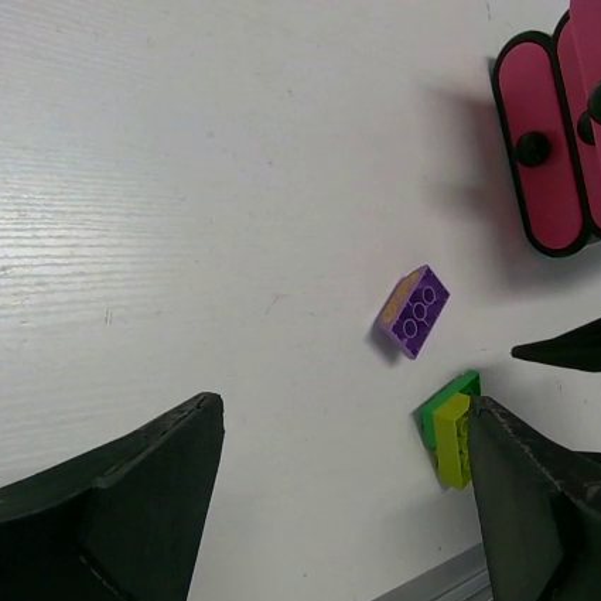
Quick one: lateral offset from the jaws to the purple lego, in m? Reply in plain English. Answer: Seen from the wrist camera, the purple lego is offset from the fingertips by 0.039 metres right.
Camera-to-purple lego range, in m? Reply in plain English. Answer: In this image, the depth of the purple lego is roughly 0.388 metres.
